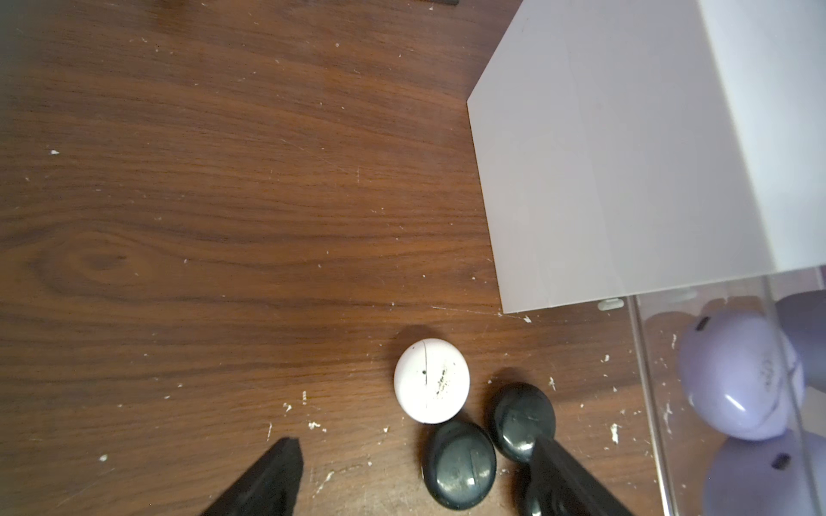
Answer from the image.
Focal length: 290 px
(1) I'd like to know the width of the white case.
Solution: around 1.9 inches
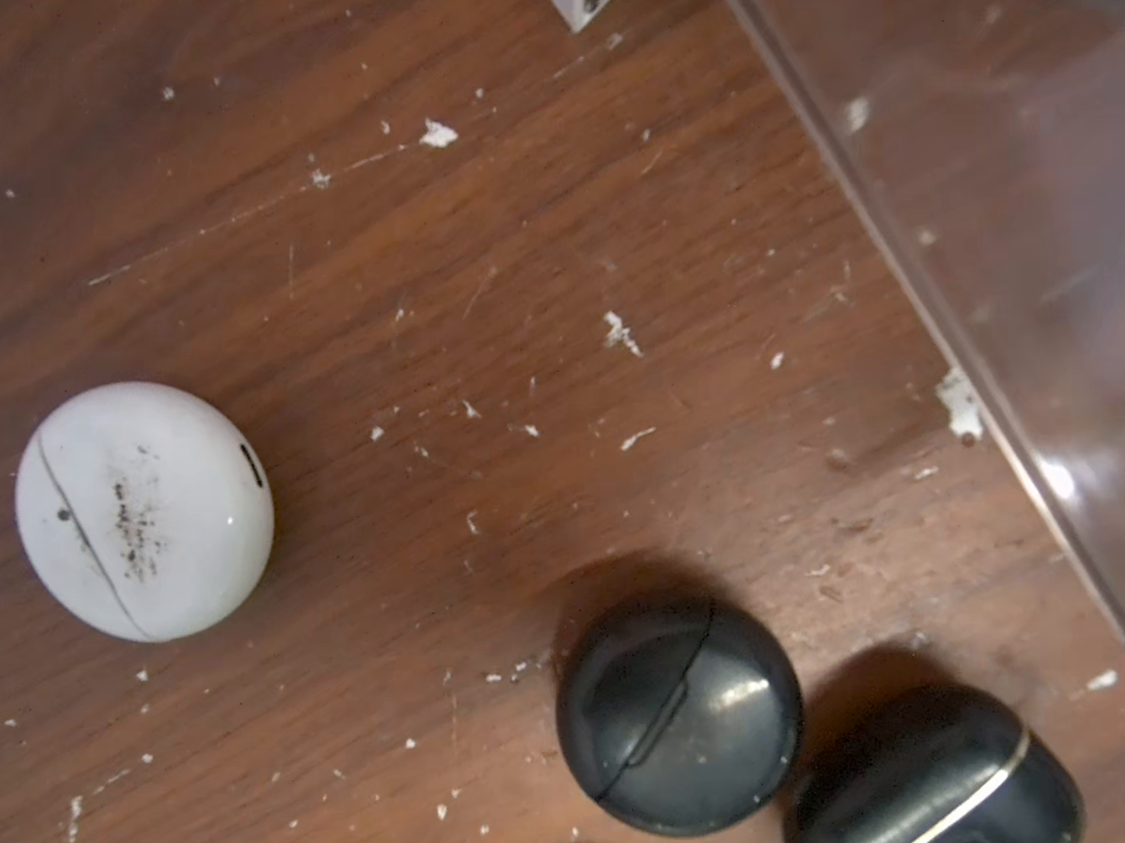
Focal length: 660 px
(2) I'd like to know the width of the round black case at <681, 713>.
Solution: around 1.9 inches
